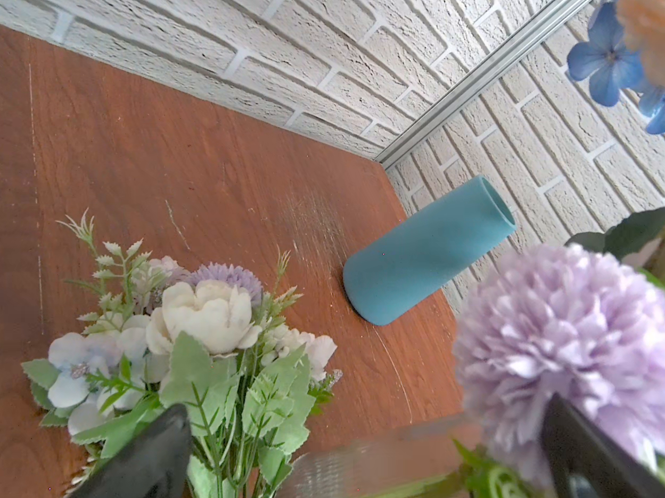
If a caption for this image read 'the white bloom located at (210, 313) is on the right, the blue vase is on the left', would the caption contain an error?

yes

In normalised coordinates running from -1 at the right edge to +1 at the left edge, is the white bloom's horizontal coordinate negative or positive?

positive

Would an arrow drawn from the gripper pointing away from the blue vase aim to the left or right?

left

